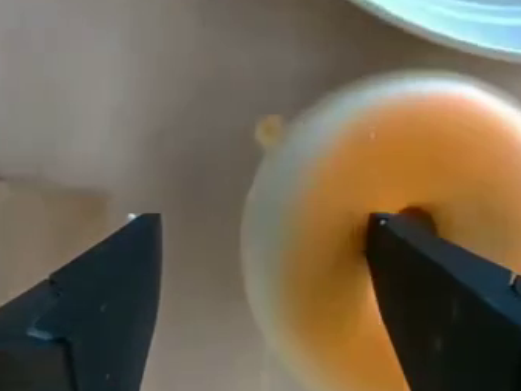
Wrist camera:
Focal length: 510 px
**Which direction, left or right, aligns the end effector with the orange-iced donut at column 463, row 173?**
right

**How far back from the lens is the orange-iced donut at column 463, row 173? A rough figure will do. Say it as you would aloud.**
eleven centimetres

